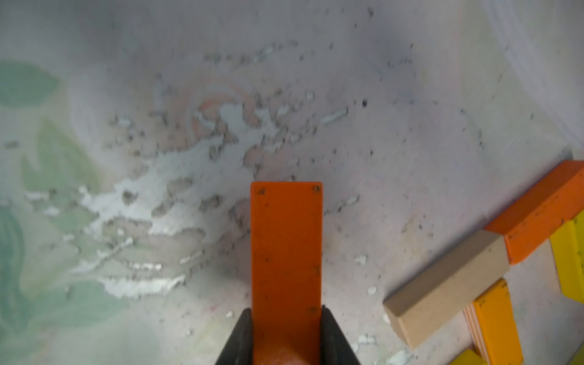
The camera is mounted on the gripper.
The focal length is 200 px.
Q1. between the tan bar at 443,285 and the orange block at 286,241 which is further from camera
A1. tan bar

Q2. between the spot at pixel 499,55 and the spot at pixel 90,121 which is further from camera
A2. spot at pixel 499,55

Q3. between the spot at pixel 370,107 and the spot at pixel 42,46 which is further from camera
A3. spot at pixel 370,107

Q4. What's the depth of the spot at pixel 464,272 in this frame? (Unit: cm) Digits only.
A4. 12.8

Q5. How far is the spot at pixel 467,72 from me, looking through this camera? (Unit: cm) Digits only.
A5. 12.0

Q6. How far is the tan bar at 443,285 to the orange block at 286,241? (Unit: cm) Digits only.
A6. 11.3

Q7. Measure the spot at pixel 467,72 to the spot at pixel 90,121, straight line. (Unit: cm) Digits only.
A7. 19.1

